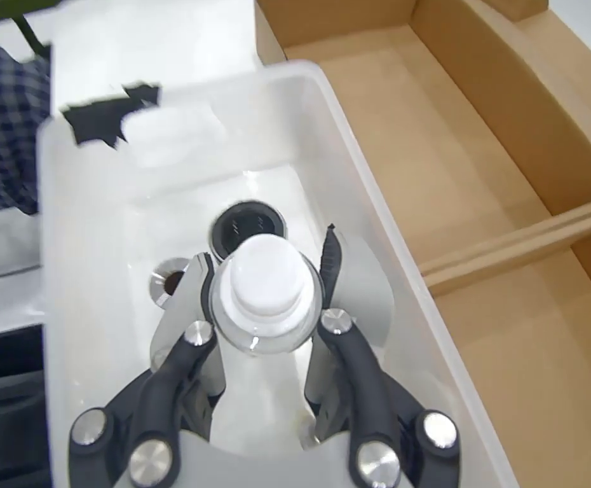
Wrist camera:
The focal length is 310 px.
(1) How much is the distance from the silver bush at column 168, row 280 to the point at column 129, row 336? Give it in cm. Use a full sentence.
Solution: Measured point to point, the silver bush at column 168, row 280 and the point at column 129, row 336 are 7.3 cm apart.
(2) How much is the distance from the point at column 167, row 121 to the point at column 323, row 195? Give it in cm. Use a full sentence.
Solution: Measured point to point, the point at column 167, row 121 and the point at column 323, row 195 are 13.3 cm apart.
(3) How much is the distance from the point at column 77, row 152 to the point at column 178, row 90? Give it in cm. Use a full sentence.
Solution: Measured point to point, the point at column 77, row 152 and the point at column 178, row 90 are 8.7 cm apart.
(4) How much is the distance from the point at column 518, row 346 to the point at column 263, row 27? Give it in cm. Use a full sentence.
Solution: Measured point to point, the point at column 518, row 346 and the point at column 263, row 27 are 37.9 cm apart.
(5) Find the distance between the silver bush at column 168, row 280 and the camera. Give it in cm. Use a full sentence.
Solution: The silver bush at column 168, row 280 has a depth from the camera of 20.2 cm.
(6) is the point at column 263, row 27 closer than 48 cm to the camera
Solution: Yes.
